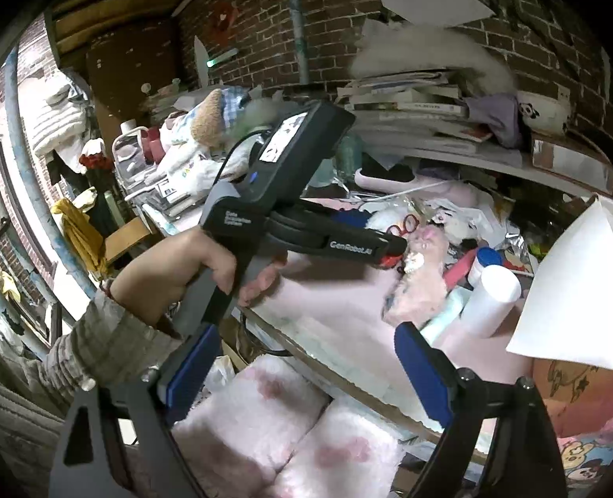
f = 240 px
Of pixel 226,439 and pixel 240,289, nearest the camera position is pixel 240,289.
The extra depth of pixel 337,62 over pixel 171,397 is 22.6 in.
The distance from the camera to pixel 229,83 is 40.1 in.
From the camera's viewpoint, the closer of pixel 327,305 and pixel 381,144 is pixel 327,305.
